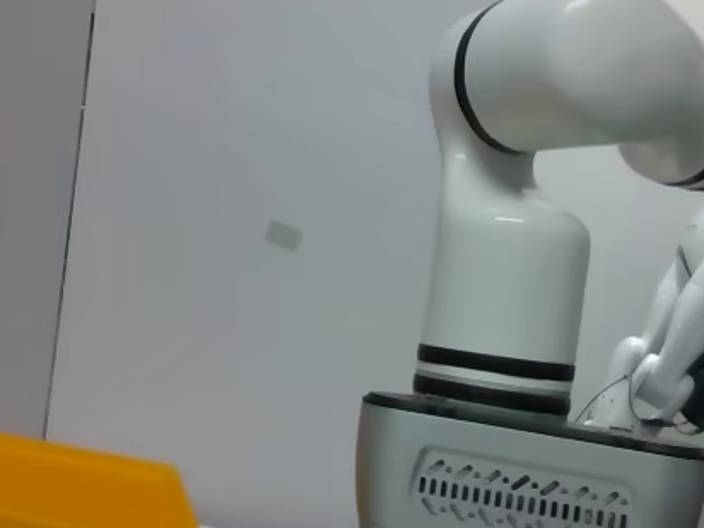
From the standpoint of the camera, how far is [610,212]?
253.8 cm

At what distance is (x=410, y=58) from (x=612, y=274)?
177.5cm

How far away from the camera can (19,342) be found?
881 millimetres

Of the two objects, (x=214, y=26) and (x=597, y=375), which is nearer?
(x=214, y=26)

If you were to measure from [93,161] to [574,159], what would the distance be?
5.867 feet

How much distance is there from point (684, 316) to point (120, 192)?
1.32 metres

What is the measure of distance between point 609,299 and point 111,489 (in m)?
2.09

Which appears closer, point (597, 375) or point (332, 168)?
point (332, 168)

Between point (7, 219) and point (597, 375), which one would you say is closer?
point (7, 219)

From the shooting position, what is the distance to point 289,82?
0.90m

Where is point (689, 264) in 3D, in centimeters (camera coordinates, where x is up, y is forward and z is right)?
(-0.2, 205.3, 64.4)

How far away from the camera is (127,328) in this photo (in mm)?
937

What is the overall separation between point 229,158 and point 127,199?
102mm

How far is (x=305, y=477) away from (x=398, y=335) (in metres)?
0.15

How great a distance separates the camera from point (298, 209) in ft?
2.97

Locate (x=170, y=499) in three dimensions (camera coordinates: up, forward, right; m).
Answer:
(-0.139, 0.605, -0.107)

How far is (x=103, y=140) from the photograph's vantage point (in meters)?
0.93

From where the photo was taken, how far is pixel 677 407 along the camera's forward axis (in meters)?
1.98

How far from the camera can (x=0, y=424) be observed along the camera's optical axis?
87.0cm

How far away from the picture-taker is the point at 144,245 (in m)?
0.93

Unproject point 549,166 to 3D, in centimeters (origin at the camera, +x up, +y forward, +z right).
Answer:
(23.3, 255.7, 47.3)
